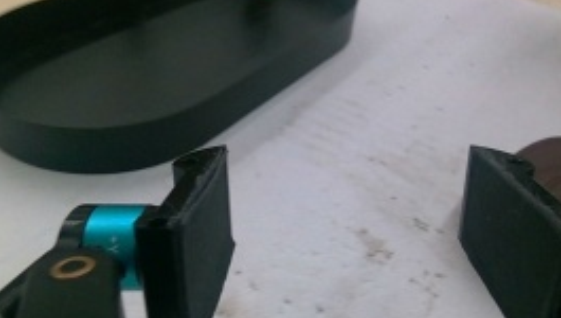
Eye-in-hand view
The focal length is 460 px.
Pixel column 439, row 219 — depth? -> 23 cm
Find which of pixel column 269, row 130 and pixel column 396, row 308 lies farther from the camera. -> Pixel column 269, row 130
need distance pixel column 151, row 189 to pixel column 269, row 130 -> 8 cm
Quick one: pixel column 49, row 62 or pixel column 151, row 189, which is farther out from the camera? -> Pixel column 49, row 62
